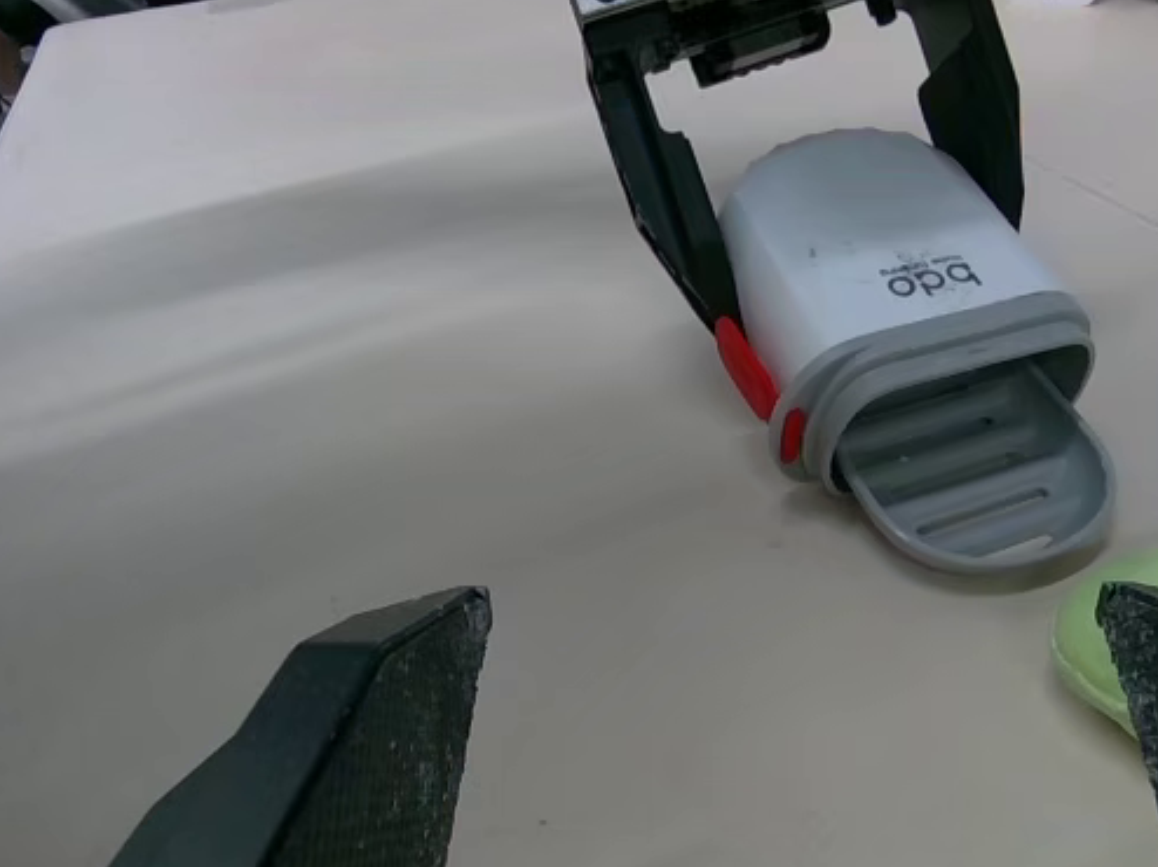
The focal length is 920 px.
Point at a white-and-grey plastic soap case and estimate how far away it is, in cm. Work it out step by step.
Position in the image: (922, 350)
Edge pixels: (772, 382), (1084, 315)
Span in pixels = √((1084 - 772)² + (382 - 315)²) = 319 px
Real span ≈ 6.5 cm
Distance = focal length × real span / span in pixels = 920 × 6.5 / 319 = 18.7 cm
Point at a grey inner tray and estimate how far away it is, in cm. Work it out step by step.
Position in the image: (983, 476)
Edge pixels: (868, 510), (1095, 441)
Span in pixels = √((1095 - 868)² + (510 - 441)²) = 237 px
Real span ≈ 5.0 cm
Distance = focal length × real span / span in pixels = 920 × 5.0 / 237 = 19.4 cm
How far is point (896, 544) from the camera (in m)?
0.191
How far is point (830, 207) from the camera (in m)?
0.205
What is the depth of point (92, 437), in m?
0.246
